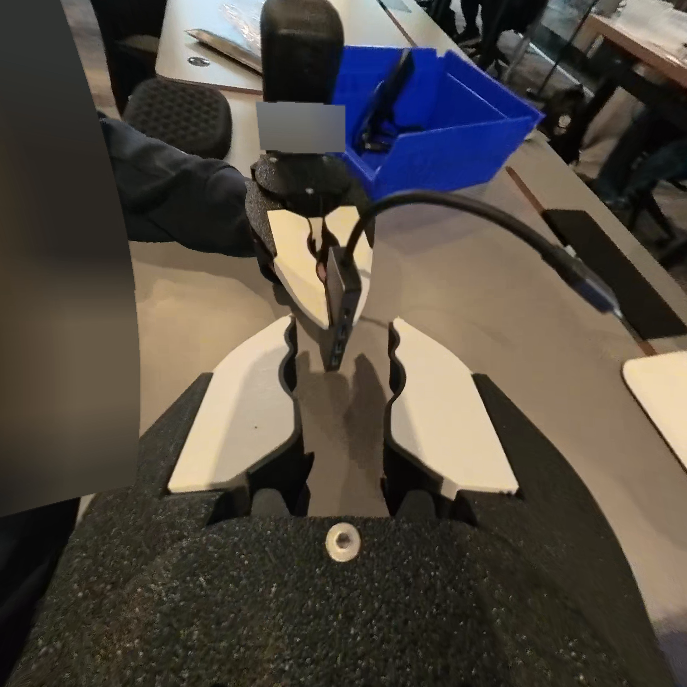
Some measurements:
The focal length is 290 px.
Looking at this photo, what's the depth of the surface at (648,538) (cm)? Looks like 24.7 cm.
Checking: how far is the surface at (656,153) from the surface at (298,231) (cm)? Roughly 228.9 cm.
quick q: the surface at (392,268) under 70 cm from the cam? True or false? true
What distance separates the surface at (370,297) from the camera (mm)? Around 320 mm.
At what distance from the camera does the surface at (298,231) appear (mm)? Roughly 197 mm from the viewpoint.
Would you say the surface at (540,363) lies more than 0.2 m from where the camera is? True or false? true
